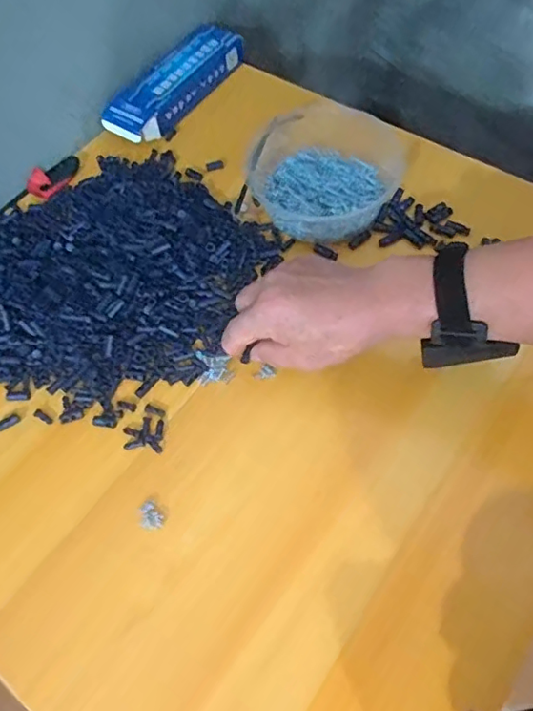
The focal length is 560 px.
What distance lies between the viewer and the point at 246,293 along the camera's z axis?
1.429ft

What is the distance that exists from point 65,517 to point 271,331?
0.679ft

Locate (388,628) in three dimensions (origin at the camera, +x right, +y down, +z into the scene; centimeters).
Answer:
(8.0, 17.9, 36.3)

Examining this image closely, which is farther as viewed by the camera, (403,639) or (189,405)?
(189,405)

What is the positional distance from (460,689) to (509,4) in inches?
33.05

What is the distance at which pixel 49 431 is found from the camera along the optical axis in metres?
0.451

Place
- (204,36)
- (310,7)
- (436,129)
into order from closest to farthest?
1. (204,36)
2. (310,7)
3. (436,129)

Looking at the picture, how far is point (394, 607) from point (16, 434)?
1.035 feet

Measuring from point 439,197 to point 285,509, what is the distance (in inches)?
12.93

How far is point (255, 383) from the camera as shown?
454 mm

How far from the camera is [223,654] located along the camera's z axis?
1.207ft

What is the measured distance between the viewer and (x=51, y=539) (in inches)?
16.08

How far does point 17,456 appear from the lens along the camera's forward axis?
443 millimetres

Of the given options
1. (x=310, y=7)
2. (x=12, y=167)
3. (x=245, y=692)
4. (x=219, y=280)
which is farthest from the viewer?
(x=310, y=7)

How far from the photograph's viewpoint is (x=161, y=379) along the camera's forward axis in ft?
1.525

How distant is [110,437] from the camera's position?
443 mm

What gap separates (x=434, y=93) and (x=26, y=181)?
2.297 ft

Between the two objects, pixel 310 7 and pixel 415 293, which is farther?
pixel 310 7

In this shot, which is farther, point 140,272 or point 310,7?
point 310,7

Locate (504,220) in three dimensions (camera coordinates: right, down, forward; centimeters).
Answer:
(22.1, -12.5, 51.6)

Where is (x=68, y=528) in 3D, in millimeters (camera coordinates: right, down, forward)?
(-146, 128, 413)

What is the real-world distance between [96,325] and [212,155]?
0.236m

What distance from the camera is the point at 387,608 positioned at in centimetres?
36.7
